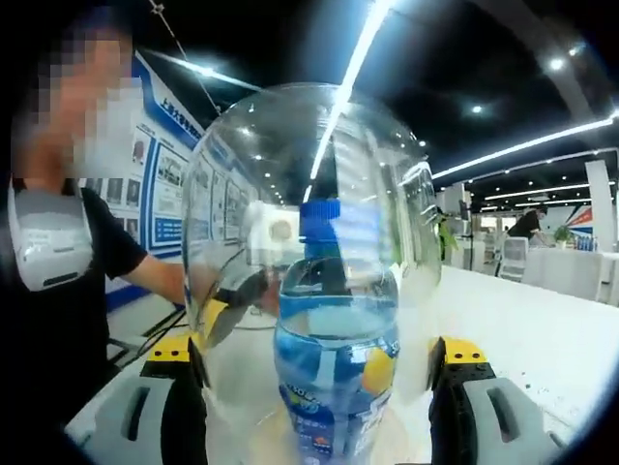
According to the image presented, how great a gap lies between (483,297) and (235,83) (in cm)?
308.0

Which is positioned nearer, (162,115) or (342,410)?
(342,410)

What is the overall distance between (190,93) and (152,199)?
1.474m

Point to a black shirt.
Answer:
(58, 310)

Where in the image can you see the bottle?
(333, 349)

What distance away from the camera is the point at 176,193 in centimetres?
196.3

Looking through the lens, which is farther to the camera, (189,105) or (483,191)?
(483,191)

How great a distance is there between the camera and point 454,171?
3.803m

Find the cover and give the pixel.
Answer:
[309, 223]

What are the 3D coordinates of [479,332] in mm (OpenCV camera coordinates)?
(345, 200, 299)

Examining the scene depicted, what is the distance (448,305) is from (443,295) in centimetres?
10.0

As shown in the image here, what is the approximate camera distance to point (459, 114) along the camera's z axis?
2.070 m

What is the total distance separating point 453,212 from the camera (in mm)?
3626

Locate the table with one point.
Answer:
[521,329]

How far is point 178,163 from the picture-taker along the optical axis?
192.1 cm

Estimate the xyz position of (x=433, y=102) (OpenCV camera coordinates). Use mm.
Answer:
(1627, -1909, 2037)

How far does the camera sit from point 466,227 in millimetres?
3097

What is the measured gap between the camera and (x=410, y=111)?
7.914 feet

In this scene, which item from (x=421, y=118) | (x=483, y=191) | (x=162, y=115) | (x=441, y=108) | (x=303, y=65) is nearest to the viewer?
(x=162, y=115)

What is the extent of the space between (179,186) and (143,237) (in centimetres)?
88.9

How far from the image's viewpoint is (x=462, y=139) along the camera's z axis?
260.3 centimetres
